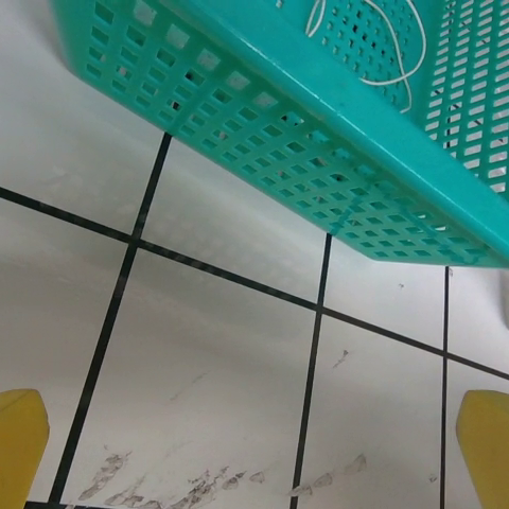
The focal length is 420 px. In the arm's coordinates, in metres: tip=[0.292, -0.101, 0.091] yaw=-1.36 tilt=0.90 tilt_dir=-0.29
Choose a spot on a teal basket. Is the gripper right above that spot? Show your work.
Teal basket: at (468, 179)
Going straight down, the gripper lands at: (139, 398)
Error right in the picture ≈ 0.056 m
Error up in the picture ≈ 0.061 m
Picture right, in the arm's axes = (cos(yaw), sin(yaw)) = (cos(-1.36), sin(-1.36)) = (0.209, -0.978)
Picture up, in the arm's axes = (-sin(yaw), cos(yaw)) = (0.978, 0.209)
Move = error right · picture right + error up · picture up = 0.056 · (0.209, -0.978) + 0.061 · (0.978, 0.209) = (0.071, -0.042) m
Goal = tip + move = (0.292, -0.101) + (0.071, -0.042) = (0.363, -0.143) m
Distance to move = √(0.071² + (-0.042)²) = 0.082 m
Lined up (within 0.02 m)? 0.082 ≥ 0.02, so no
